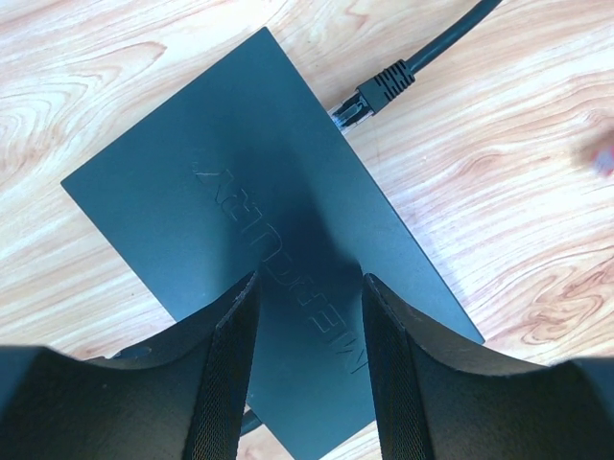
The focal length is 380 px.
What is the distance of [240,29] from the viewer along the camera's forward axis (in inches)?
6.38

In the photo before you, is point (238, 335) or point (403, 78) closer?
point (238, 335)

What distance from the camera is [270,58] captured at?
5.54 inches

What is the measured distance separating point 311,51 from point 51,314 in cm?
17.1

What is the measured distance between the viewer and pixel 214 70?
0.460ft

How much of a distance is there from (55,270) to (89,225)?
0.089ft

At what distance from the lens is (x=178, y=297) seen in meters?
0.15

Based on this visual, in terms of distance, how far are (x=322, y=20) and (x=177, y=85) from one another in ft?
0.23

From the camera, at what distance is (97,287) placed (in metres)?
0.17

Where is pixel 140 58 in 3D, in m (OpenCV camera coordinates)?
(-0.075, -0.076, 0.161)

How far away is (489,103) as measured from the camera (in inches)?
6.83

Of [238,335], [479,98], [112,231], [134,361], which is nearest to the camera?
[134,361]

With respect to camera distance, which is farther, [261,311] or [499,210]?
[499,210]

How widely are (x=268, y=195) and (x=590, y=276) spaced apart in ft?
0.55

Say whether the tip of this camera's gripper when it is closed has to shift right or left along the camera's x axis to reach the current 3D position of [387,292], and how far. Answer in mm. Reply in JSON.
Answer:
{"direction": "right", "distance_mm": 25}

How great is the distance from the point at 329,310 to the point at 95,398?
11.8 centimetres

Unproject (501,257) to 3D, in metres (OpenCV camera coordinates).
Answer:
(0.093, 0.012, 0.184)

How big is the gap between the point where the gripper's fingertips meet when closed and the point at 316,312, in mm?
15

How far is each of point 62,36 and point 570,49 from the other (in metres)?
0.23

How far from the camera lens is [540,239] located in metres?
0.18

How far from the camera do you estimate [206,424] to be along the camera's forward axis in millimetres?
77

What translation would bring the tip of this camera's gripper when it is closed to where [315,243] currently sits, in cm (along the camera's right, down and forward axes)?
(0.2, -1.6, 0.3)

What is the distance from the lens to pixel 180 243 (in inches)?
5.85

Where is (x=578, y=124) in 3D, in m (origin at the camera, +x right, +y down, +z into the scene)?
(0.127, -0.052, 0.177)

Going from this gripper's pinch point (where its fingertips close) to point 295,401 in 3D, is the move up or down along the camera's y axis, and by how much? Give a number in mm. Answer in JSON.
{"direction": "down", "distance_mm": 52}

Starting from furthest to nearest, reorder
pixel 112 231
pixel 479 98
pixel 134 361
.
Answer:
pixel 479 98 → pixel 112 231 → pixel 134 361

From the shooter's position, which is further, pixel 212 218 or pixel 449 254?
pixel 449 254
